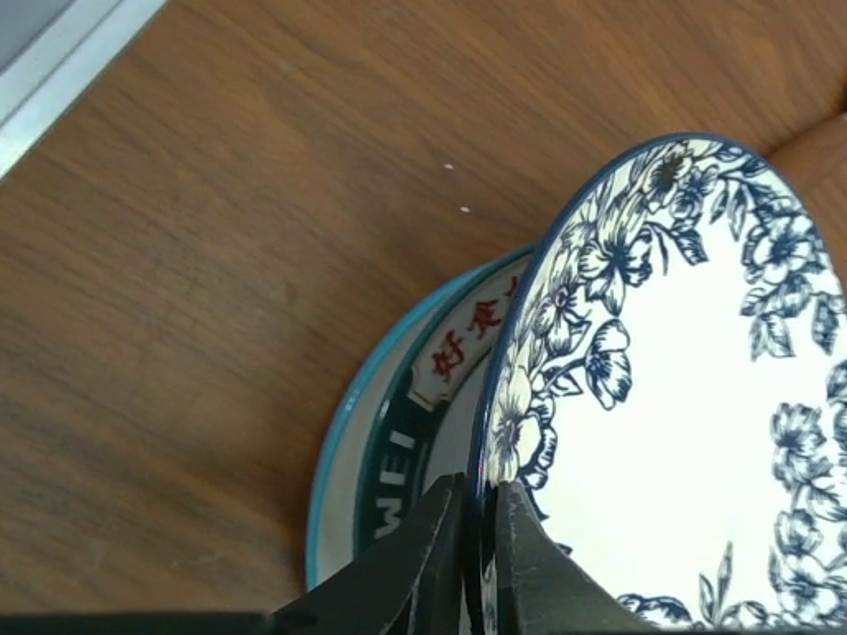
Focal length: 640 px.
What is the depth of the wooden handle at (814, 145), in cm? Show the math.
Physical size ≈ 2.3 cm
Opposite edges: (803, 133), (834, 167)
Size in the image = √((834 - 803)² + (167 - 133)²) = 46 px
Depth = focal length × physical size / size in the image = 640 × 2.3 / 46 = 32.0 cm
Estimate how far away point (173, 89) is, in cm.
20.3
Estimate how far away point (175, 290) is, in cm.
20.3
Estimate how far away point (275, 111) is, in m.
0.216
